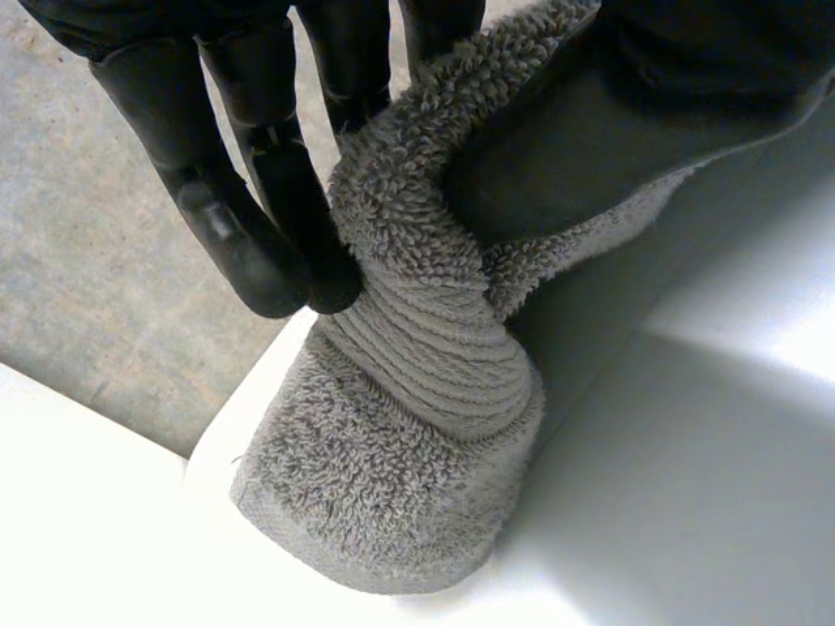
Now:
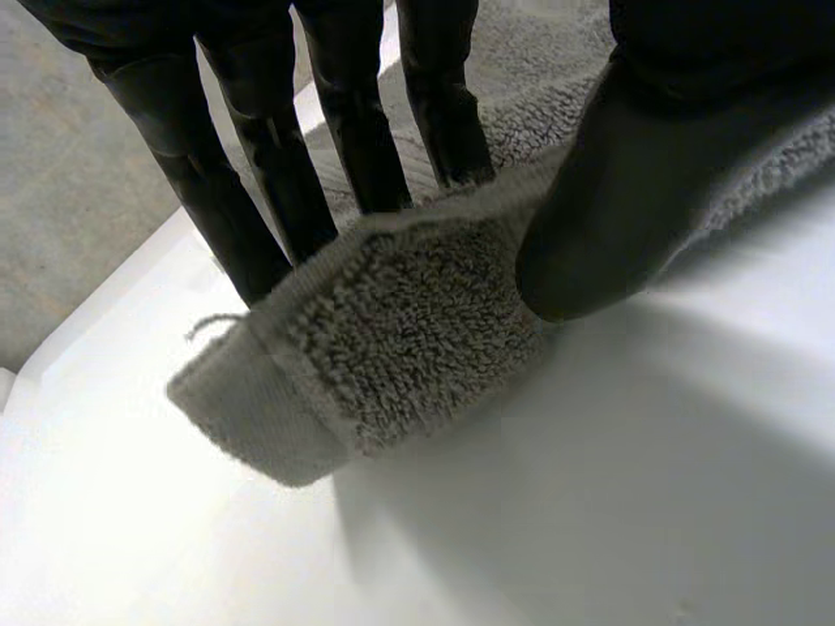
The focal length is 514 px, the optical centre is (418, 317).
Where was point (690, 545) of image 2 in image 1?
out of view
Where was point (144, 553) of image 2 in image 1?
out of view
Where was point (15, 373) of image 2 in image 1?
[186, 459]
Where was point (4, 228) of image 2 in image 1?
[172, 335]
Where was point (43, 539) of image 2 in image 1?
out of view
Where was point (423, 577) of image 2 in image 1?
out of view
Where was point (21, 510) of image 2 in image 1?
[211, 605]
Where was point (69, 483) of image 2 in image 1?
[248, 584]
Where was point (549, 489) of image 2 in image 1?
out of view
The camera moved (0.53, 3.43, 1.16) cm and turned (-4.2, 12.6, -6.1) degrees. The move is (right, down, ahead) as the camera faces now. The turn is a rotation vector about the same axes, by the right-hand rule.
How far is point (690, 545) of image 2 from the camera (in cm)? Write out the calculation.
Match in image 1: out of view, so can't triangulate
Depth by eye: about 9.2 cm
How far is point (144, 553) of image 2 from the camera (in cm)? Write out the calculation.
Match in image 1: out of view, so can't triangulate
Depth by eye: about 18.9 cm
